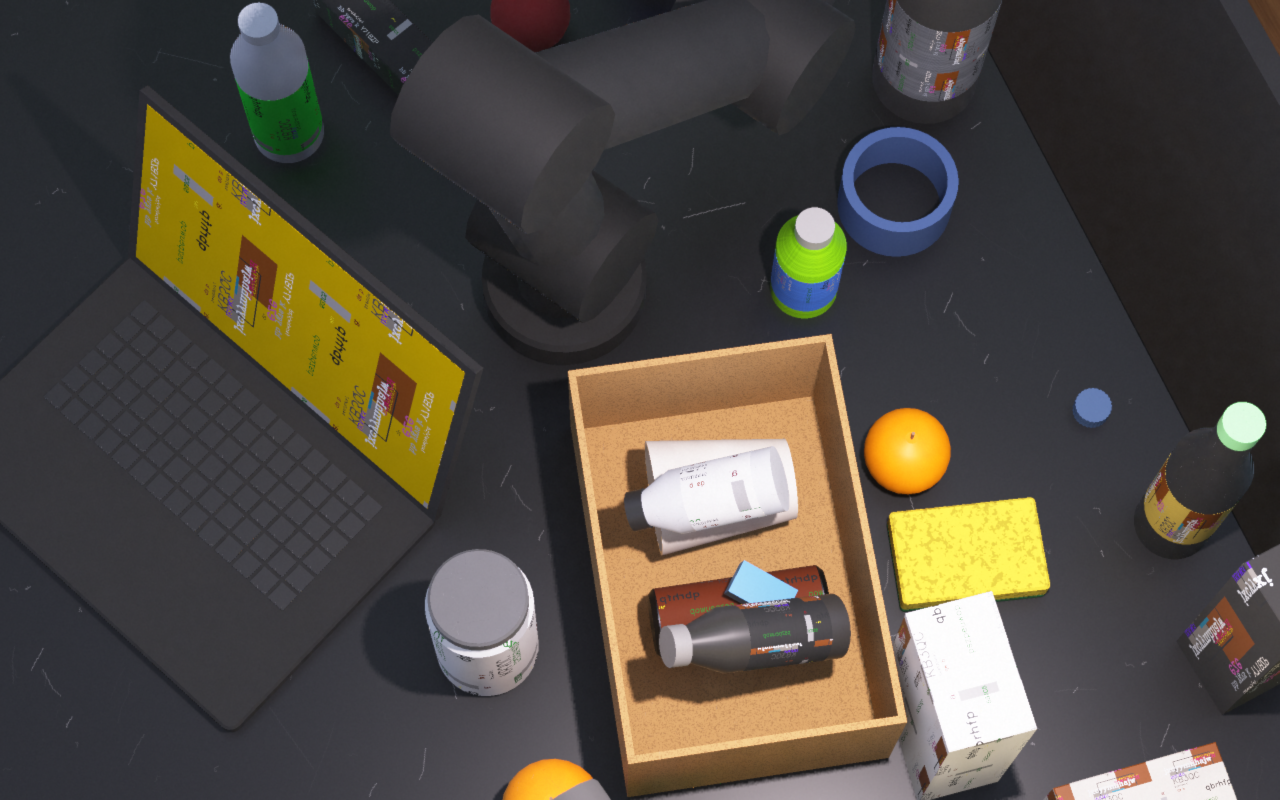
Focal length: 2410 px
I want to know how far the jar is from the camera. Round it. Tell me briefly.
Close to 6 feet.

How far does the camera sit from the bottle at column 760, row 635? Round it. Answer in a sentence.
The camera is 6 feet from the bottle at column 760, row 635.

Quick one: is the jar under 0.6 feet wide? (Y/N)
Y

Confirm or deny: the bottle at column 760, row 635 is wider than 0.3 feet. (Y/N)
N

